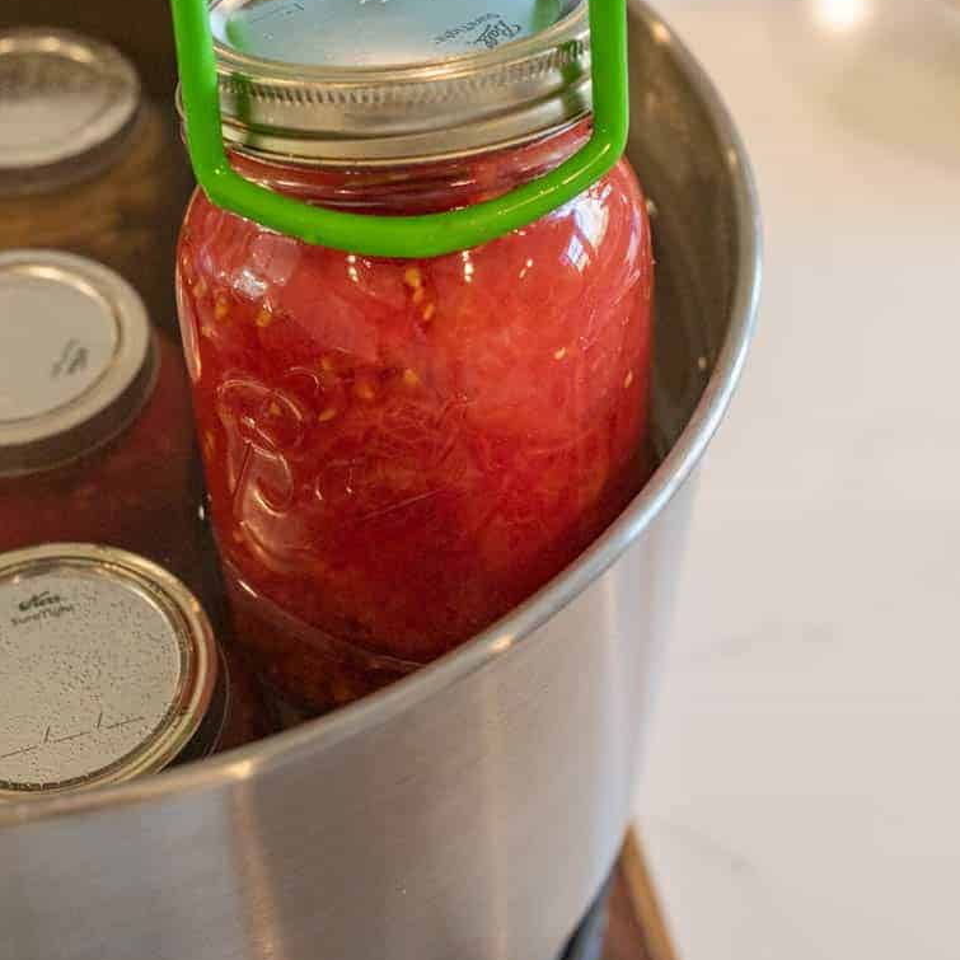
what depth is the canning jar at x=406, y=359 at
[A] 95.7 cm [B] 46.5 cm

B

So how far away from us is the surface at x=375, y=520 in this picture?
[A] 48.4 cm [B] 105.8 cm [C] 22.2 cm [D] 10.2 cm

A

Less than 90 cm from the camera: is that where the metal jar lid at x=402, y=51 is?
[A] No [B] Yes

B

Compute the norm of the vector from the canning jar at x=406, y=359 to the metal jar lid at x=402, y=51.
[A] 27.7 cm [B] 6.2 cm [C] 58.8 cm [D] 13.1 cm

B

